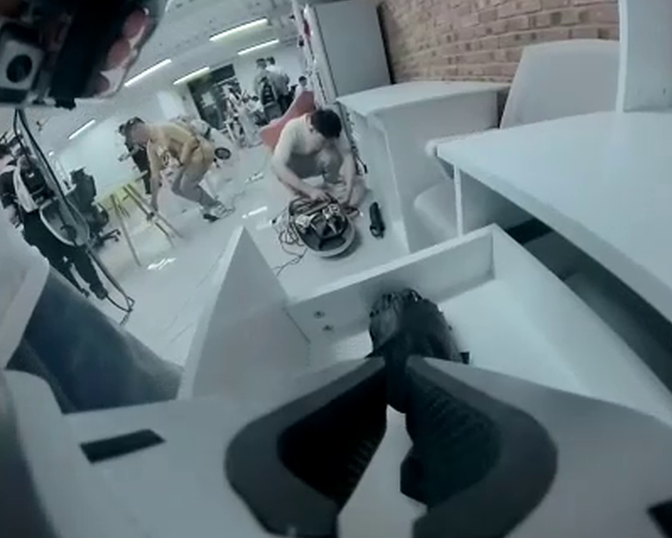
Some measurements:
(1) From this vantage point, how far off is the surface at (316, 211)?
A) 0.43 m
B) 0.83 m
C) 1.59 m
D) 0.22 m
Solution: C
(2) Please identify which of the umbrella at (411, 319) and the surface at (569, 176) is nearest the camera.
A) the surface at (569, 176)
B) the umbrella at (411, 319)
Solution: A
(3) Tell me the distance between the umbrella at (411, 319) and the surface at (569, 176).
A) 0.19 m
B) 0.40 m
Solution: A
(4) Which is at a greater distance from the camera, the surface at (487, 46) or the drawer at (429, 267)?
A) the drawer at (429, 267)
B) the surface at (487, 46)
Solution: B
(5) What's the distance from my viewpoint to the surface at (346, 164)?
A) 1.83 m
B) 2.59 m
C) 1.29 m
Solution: A
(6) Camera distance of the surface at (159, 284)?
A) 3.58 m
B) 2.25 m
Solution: B
